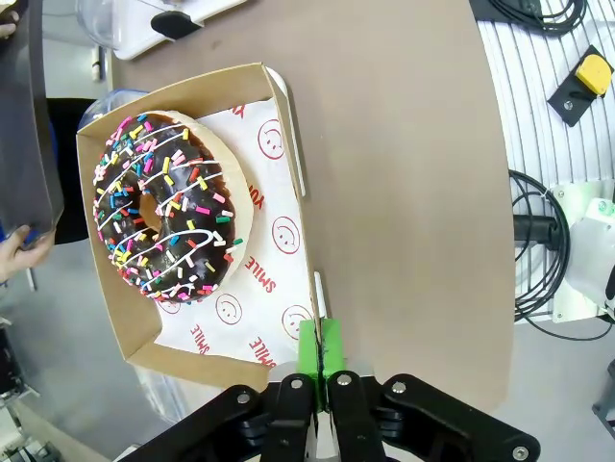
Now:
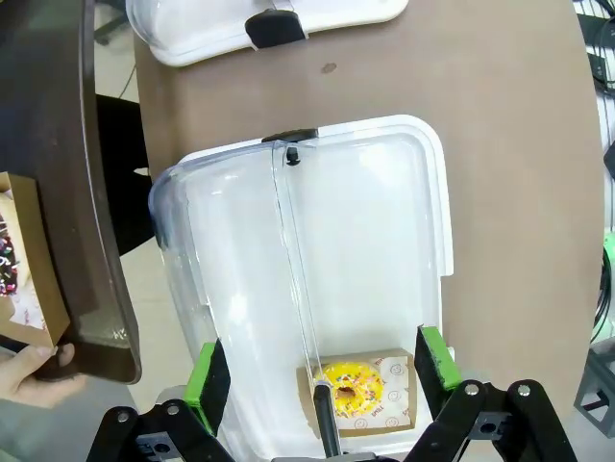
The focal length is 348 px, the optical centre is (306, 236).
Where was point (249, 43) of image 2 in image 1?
[164, 36]
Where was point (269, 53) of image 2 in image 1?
[182, 41]
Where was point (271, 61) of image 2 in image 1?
[183, 46]
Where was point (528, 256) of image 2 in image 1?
[398, 184]
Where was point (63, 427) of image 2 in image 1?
[102, 396]
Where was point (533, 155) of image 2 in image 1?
[391, 83]
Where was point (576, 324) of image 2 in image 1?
[483, 272]
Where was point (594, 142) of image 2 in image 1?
[473, 63]
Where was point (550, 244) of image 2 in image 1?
[424, 173]
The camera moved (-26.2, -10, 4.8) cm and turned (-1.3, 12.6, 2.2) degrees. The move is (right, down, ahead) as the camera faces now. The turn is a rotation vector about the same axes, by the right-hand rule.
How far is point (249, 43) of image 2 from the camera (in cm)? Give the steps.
Same point in image 1: (164, 36)
Lens distortion: too large to triangulate
Depth by eye: about 33.5 cm
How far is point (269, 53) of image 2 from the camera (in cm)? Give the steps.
Same point in image 1: (182, 41)
Lens distortion: too large to triangulate
Depth by eye: about 35.5 cm
